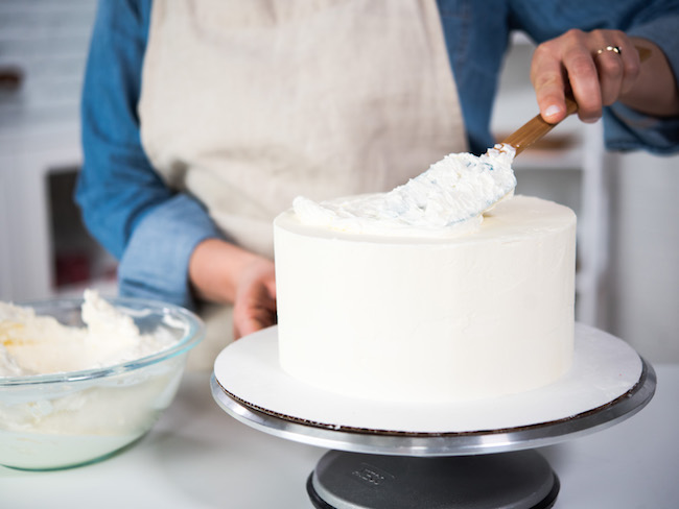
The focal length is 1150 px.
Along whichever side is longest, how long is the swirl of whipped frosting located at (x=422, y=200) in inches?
~6.2 inches
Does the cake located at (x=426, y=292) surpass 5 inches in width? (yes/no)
Yes
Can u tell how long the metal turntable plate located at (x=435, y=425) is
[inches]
~11.4 inches
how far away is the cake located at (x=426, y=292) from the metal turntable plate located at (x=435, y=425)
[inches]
~3.6 inches
